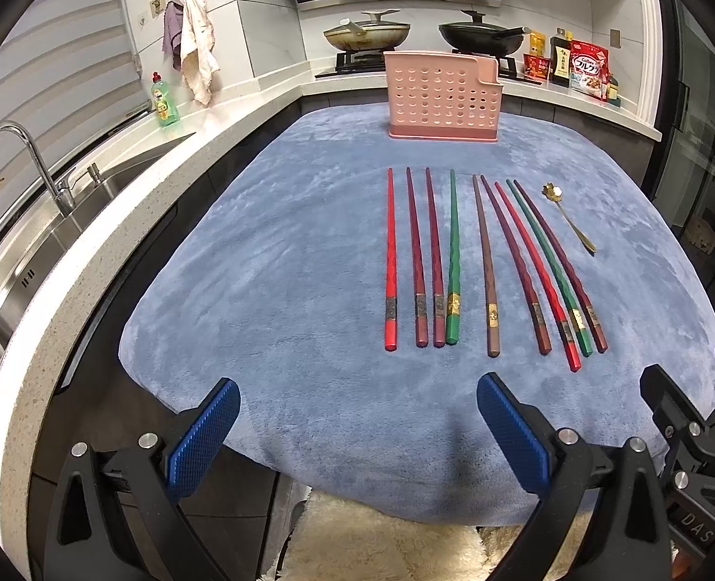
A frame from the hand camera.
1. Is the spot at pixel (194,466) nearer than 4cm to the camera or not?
no
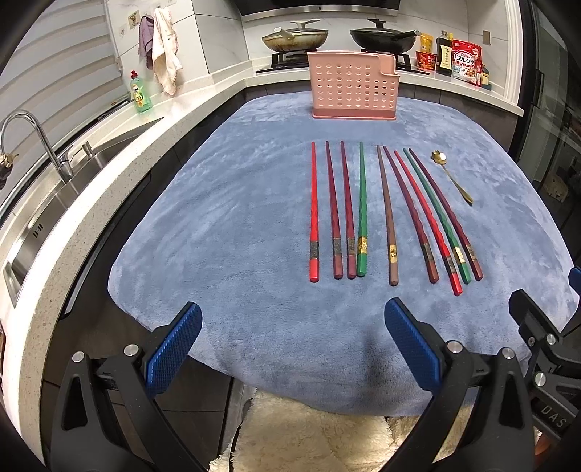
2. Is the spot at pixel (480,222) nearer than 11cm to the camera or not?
no
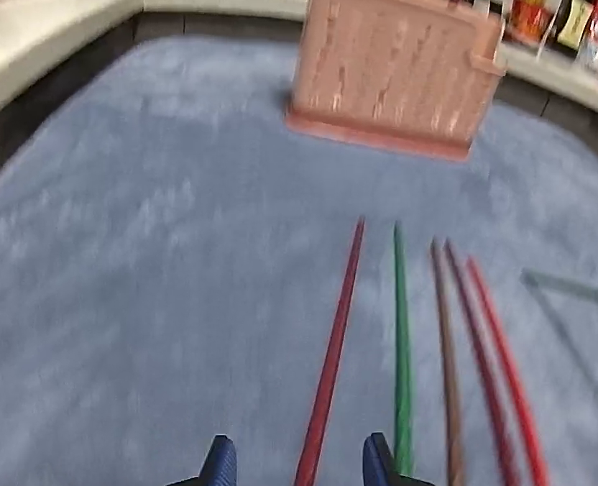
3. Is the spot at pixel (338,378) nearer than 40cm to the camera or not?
yes
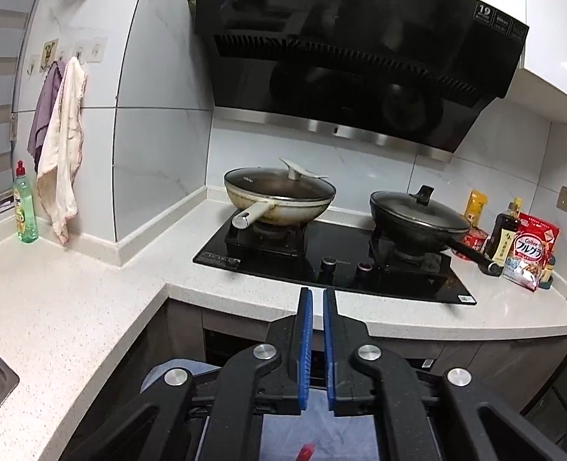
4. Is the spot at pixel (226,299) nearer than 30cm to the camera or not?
no
